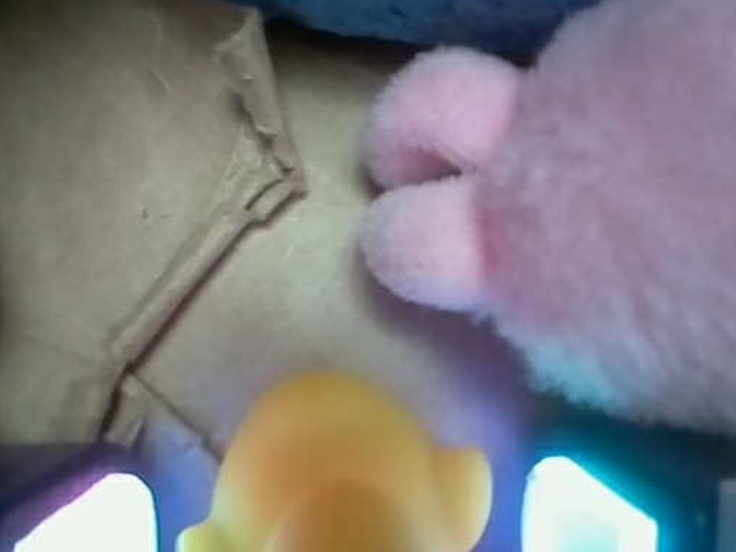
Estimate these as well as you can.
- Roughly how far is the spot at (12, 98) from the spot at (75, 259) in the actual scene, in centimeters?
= 3.0
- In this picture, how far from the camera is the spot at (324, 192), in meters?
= 0.070
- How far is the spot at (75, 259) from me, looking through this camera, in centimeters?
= 6.6
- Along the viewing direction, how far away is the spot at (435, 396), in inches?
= 2.6
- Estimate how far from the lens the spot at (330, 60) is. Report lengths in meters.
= 0.074
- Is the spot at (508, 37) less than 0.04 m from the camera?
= no
